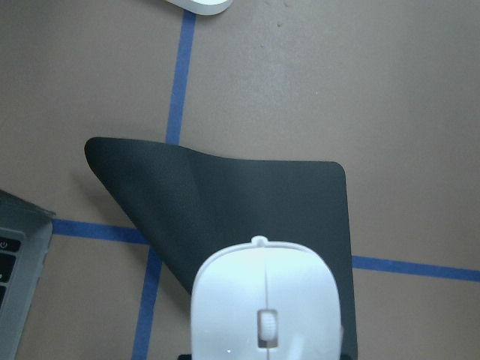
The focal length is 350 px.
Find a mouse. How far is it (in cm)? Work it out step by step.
Pixel: (265, 301)
Edges: (191, 297), (338, 297)
Size in pixels = 338 - 191 = 147 px
Physical size ~ 5.8 cm
Distance = focal length * physical size / size in pixels = 350 * 5.8 / 147 = 13.8 cm
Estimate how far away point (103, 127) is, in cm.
24.5
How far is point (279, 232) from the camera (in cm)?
26.3
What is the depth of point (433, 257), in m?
0.306
